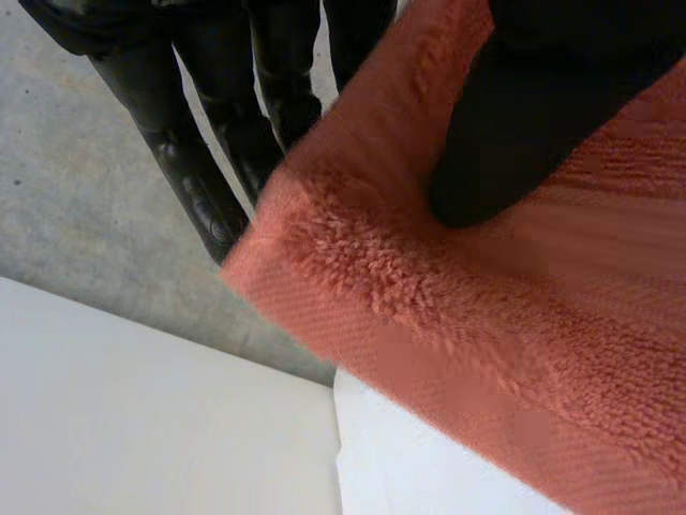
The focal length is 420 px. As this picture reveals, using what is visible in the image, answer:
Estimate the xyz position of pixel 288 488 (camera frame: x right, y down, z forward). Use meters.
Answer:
(-0.052, 0.216, 0.396)

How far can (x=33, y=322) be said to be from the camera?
1.574ft

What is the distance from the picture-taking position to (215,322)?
0.587m

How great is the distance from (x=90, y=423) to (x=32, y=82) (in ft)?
1.319

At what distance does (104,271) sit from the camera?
0.555 m

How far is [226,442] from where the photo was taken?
1.399 feet

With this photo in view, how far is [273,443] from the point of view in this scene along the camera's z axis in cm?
45.0

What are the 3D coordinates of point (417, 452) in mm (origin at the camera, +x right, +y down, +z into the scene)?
(52, 135, 296)

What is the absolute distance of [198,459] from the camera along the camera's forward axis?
1.284 ft

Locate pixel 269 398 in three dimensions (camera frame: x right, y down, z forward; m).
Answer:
(-0.093, 0.172, 0.526)

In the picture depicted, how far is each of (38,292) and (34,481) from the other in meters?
0.304

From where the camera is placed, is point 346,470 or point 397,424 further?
point 346,470

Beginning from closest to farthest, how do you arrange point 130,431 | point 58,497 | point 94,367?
point 58,497 < point 130,431 < point 94,367

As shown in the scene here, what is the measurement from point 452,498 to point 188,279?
44.3cm

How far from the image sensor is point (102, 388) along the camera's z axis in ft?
1.403

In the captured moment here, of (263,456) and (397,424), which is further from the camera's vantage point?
(263,456)

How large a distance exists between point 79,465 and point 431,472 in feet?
0.920

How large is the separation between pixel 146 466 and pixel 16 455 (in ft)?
0.312

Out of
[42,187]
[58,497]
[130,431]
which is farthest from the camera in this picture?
[42,187]

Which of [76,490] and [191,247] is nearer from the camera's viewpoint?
[76,490]

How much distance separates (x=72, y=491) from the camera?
31.4 cm

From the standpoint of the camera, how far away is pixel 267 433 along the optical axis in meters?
0.461

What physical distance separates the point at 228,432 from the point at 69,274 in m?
0.312
